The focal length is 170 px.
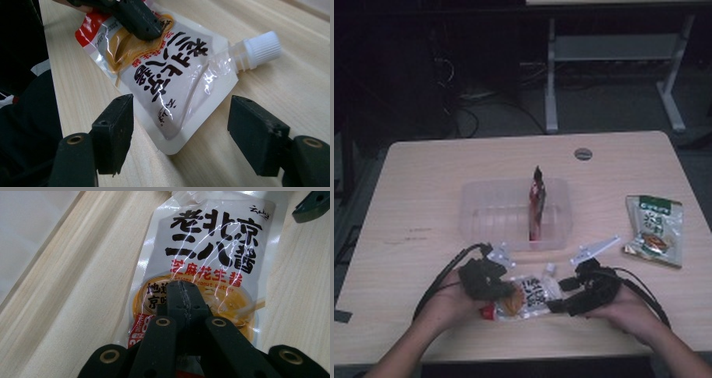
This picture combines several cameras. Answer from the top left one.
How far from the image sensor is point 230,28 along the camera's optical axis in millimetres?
140

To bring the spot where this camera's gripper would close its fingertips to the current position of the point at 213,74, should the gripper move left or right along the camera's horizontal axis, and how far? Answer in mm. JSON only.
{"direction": "right", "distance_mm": 23}

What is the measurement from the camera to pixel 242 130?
80 millimetres

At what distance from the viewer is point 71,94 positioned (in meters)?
0.182

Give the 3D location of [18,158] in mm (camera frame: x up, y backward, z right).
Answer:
(-77, -201, -175)

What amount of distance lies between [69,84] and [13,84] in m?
0.241

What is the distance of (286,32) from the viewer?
0.121 metres

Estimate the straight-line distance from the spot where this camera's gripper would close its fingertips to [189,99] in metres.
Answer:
0.010

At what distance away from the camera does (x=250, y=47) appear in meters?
0.103

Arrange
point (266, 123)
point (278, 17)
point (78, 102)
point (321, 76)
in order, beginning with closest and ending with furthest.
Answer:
point (266, 123), point (321, 76), point (278, 17), point (78, 102)

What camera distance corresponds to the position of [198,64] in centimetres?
11.2

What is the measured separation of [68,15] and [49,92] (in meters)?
0.123

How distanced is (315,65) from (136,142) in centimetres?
13.3

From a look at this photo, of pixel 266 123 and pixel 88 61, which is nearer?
pixel 266 123

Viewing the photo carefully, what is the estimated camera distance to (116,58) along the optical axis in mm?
150

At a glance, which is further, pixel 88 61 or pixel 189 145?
pixel 88 61

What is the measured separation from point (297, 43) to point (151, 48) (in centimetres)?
10.5

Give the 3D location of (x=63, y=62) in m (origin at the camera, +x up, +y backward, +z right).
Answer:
(0.040, -0.212, -0.128)

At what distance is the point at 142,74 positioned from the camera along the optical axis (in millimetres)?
129

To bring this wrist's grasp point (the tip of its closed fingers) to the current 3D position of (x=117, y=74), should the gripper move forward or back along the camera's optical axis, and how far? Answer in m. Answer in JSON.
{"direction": "forward", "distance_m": 0.041}

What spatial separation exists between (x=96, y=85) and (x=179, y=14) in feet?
0.366

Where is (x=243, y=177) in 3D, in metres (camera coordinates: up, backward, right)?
(-0.048, -0.097, 0.046)

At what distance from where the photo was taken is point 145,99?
125 millimetres

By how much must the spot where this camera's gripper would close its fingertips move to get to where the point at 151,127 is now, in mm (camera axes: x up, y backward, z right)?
(-15, -7, -18)

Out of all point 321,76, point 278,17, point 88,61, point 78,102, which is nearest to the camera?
point 321,76

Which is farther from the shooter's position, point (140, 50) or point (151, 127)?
point (140, 50)

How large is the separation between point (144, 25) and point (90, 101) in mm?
91
